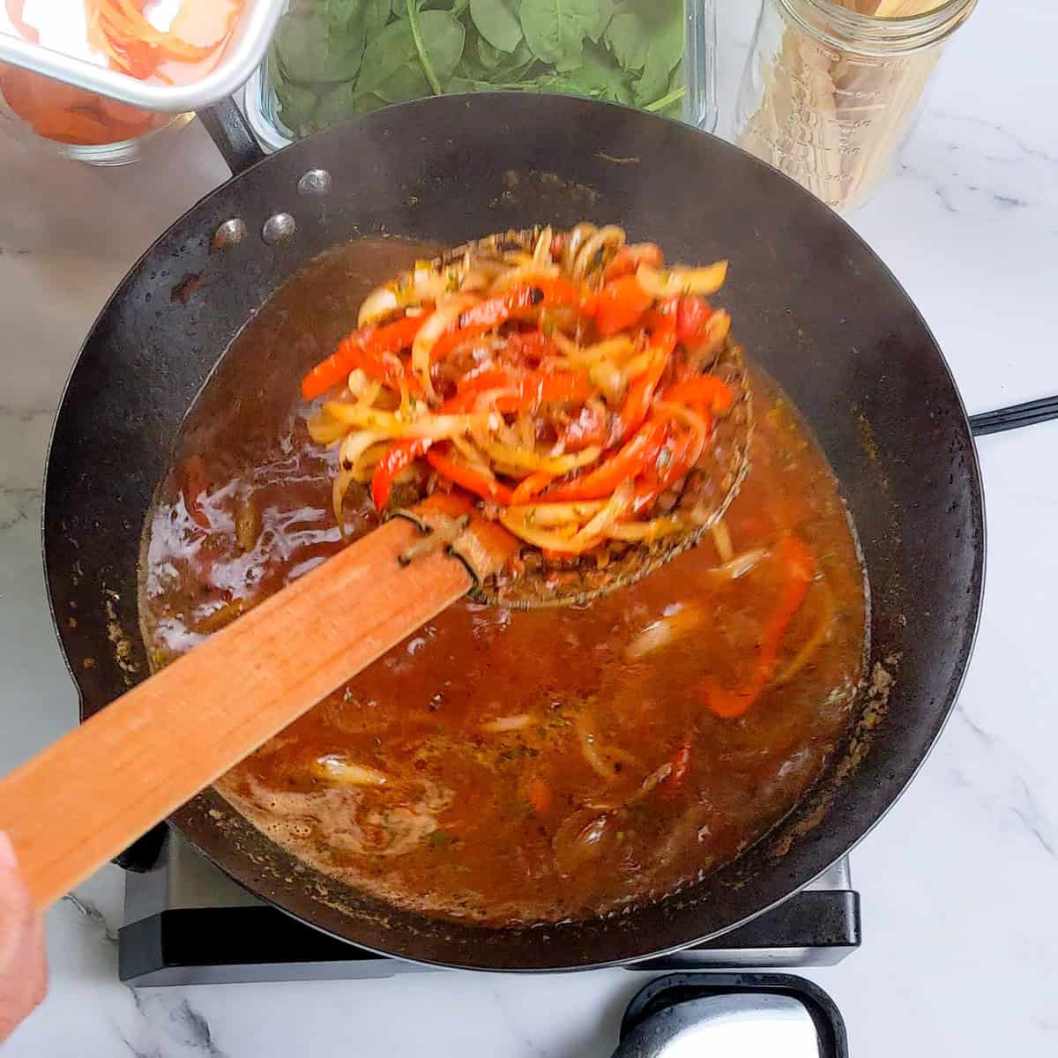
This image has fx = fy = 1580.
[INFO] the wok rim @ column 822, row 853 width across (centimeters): 36.1
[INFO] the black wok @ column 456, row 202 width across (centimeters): 35.7
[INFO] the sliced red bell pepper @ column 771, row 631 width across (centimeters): 0.9
